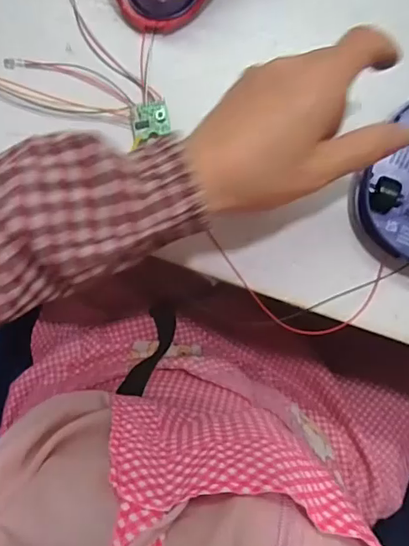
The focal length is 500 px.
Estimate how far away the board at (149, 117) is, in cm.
34.1
